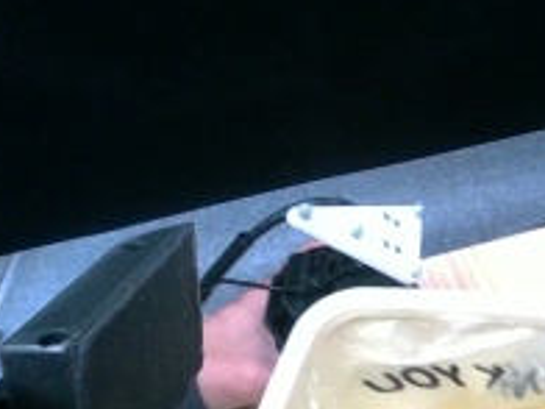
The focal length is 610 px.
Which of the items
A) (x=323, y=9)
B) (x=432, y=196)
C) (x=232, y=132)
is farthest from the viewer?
(x=432, y=196)

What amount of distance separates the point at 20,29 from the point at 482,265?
0.94m

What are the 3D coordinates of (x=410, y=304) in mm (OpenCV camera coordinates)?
(56, 41, 239)

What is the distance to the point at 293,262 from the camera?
1.037 feet

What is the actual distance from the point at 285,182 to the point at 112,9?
47.3 cm

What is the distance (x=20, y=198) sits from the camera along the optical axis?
1.28 metres

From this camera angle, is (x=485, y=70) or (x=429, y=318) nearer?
(x=429, y=318)

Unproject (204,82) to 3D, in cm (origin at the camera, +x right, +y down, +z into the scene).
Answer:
(-12.2, -22.9, 118.4)

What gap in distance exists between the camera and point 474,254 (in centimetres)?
45.3

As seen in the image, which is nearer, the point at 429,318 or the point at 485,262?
the point at 429,318

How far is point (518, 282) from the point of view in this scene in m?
0.42

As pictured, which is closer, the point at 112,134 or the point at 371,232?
the point at 371,232

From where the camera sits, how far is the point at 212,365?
13.73 inches

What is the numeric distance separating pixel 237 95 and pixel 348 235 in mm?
957

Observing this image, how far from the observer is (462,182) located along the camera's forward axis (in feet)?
4.59

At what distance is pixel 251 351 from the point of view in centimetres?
34.4

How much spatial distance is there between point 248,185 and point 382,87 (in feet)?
1.15

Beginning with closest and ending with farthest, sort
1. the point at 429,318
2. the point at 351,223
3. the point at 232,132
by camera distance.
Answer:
1. the point at 429,318
2. the point at 351,223
3. the point at 232,132

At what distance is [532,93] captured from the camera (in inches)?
49.18

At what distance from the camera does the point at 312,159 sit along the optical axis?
1.30 m

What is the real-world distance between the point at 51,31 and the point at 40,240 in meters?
0.45

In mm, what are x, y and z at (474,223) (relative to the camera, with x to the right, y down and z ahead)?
(443, 42, 1280)

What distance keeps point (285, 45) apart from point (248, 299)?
2.861ft
